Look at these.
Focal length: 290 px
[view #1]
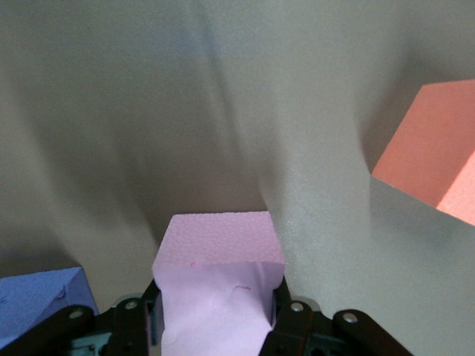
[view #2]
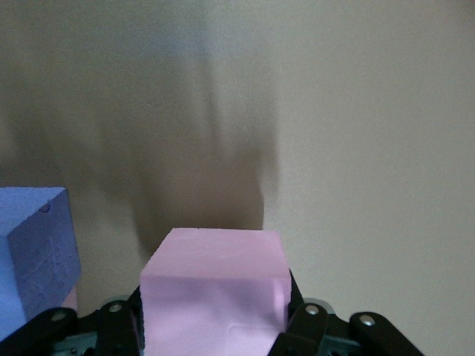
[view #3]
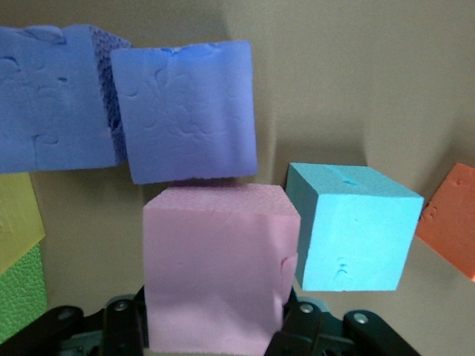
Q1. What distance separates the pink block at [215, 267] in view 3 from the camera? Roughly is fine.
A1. Approx. 113 millimeters.

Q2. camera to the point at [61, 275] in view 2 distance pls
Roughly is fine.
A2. Approx. 158 millimeters.

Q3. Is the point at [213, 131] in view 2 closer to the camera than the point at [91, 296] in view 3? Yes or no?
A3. Yes.

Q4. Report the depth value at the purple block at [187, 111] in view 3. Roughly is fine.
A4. Approx. 125 millimeters.

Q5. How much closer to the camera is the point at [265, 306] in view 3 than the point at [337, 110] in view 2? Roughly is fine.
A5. 61 millimeters.

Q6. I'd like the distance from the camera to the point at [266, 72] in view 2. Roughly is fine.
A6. Approx. 165 millimeters.

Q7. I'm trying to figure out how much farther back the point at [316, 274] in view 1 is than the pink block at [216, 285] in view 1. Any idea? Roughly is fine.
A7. Approx. 69 millimeters.

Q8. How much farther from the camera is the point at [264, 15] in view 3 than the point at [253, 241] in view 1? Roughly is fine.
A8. 25 millimeters.

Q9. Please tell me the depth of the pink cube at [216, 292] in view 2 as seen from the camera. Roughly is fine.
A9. Approx. 117 millimeters.

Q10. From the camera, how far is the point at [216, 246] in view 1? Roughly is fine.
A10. Approx. 141 millimeters.

